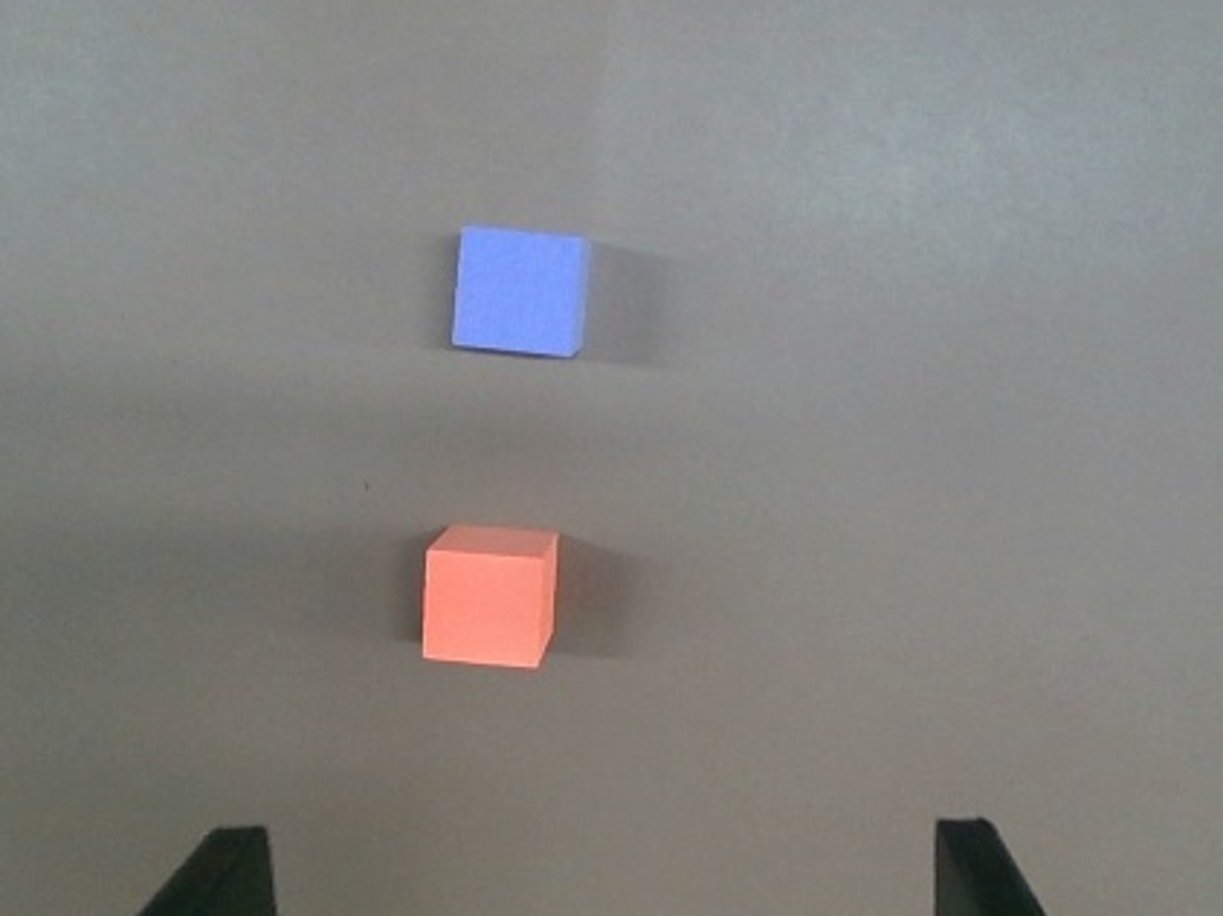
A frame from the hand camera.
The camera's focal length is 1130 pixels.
need width of the small matte sky-blue cube ~0.064 meters.
The small matte sky-blue cube at pixel <520, 297> is how far from the orange block at pixel <488, 601>? ~0.160 meters.
What's the range from the camera to the orange block? ~0.589 meters.
